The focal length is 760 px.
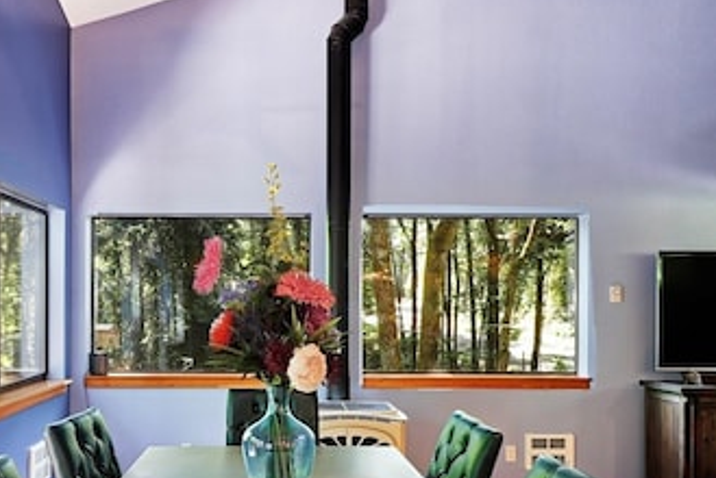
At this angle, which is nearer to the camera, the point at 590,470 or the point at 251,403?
the point at 251,403

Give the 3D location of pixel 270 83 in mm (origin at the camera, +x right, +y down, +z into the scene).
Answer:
(-559, -963, 4861)

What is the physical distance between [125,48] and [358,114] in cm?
152

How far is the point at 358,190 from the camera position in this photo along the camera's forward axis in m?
4.86

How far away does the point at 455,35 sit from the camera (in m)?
5.00

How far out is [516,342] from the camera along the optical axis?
5042mm

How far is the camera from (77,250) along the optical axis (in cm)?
467

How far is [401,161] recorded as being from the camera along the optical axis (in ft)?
16.1

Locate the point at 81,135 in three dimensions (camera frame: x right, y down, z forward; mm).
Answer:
(-1748, -651, 4723)

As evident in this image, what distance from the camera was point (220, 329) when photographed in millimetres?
1687

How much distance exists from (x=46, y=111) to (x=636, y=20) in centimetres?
361

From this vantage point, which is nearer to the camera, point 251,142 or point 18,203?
point 18,203

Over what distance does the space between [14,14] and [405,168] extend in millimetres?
2406

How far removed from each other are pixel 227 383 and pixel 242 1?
2.39 m

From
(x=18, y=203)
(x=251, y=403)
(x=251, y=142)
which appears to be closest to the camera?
(x=251, y=403)

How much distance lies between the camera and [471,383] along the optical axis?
4.82 m

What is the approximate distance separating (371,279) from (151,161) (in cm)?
158

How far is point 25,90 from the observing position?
152 inches

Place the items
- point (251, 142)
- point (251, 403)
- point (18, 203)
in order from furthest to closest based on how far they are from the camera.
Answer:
point (251, 142) > point (18, 203) > point (251, 403)

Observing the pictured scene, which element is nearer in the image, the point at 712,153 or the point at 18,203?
the point at 18,203

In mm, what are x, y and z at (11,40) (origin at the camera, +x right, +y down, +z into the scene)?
(-1699, -975, 3670)

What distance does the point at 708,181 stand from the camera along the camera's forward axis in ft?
16.7

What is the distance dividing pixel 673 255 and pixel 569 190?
0.72m
